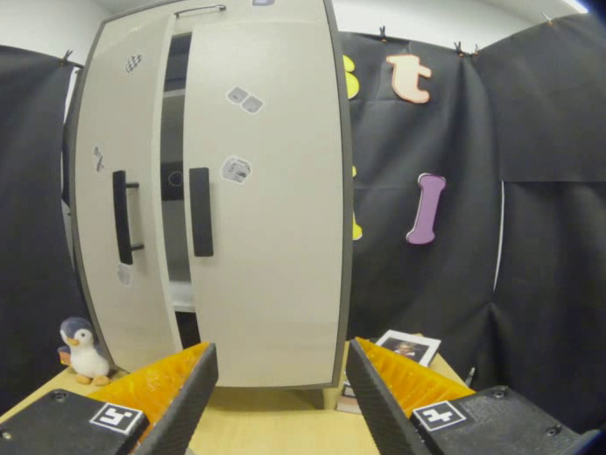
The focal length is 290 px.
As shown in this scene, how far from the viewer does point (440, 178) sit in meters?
0.98

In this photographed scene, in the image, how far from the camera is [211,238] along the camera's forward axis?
375 mm

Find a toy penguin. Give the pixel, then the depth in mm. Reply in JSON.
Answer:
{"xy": [84, 352], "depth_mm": 487}

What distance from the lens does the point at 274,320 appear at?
1.428 ft

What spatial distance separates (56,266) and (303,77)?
1.24m

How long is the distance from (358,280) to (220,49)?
92.8 cm

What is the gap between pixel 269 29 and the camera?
0.36m

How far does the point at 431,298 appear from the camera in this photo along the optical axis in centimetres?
103.5

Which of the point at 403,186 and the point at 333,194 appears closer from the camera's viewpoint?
the point at 333,194

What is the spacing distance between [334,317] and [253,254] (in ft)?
0.65

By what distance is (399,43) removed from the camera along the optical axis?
92.2 cm

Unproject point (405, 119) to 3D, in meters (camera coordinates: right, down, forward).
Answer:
(0.404, -0.467, 0.957)

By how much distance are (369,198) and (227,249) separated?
2.320 feet

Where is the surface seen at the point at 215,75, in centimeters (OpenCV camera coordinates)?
(-12.5, -26.5, 35.6)

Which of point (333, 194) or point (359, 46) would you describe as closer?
point (333, 194)

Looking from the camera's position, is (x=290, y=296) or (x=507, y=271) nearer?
(x=290, y=296)

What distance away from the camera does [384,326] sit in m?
1.05

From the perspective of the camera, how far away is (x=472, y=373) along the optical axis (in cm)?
105.2
